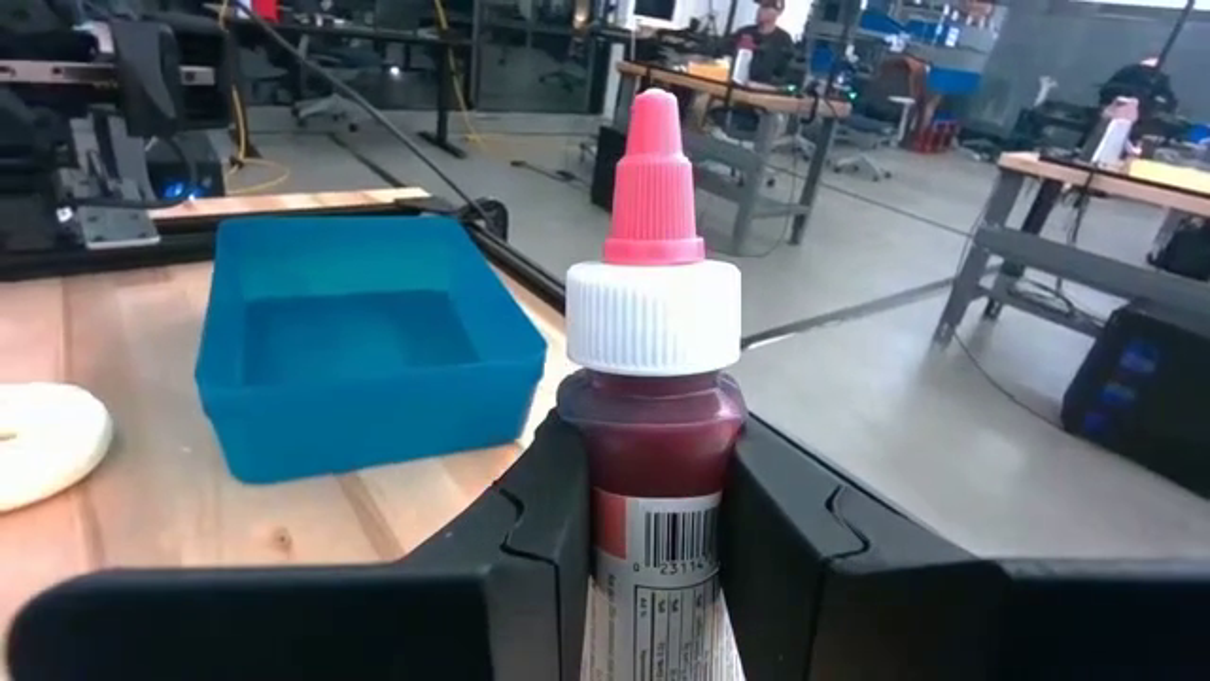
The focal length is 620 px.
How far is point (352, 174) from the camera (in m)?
3.38
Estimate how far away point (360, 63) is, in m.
4.26
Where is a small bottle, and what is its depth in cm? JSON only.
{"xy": [653, 400], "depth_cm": 8.8}
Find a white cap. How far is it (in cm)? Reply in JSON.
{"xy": [653, 314], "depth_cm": 8.4}
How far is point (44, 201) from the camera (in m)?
0.48
